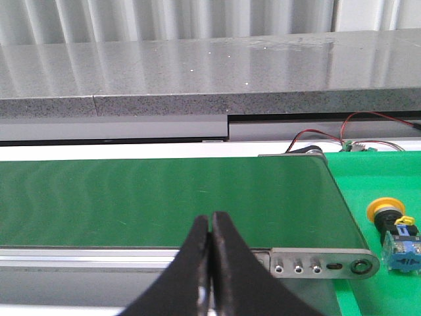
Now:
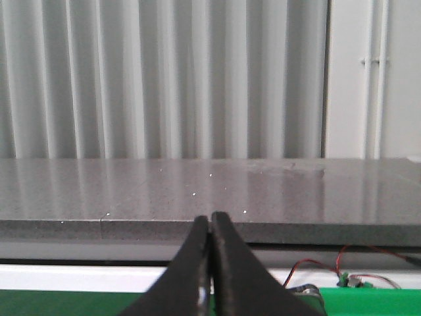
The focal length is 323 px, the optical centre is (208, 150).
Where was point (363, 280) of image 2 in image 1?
[367, 147]
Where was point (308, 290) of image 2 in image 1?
[311, 151]
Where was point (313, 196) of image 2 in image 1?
[321, 67]
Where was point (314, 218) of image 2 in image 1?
[321, 86]
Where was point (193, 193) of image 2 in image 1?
[191, 70]
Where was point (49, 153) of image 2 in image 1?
[35, 40]
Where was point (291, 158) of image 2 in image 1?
[297, 33]
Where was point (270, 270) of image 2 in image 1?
[271, 141]
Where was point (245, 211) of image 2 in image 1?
[246, 83]
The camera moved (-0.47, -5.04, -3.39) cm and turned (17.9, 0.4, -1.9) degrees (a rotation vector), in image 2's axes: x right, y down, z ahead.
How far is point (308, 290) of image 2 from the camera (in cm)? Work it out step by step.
In image 1: (311, 151)
Lens distortion: small
Without the rotation = (311, 151) rotated by (-17.9, -0.4, 1.9) degrees = (312, 259)
Disparity in y = 259 - 290 = -31 px
Pixels from centre = 259 - 150 = 109 px
Depth = (focal length × move down - pixels from centre × move ahead) / disparity = (323 × (-5.04) - 109 × (-3.39)) / (-31) = (-1627.92 - (-369.51)) / (-31) = -1258.41 / (-31) = 40.6 cm
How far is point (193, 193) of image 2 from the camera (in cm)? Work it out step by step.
In image 1: (191, 70)
Lens distortion: small
Without the rotation = (191, 70) rotated by (-17.9, -0.4, 1.9) degrees = (190, 172)
Disparity in y = 172 - 193 = -21 px
Pixels from centre = 172 - 150 = 22 px
Depth = (focal length × move down - pixels from centre × move ahead) / disparity = (323 × (-5.04) - 22 × (-3.39)) / (-21) = (-1627.92 - (-74.58)) / (-21) = -1553.34 / (-21) = 74.0 cm
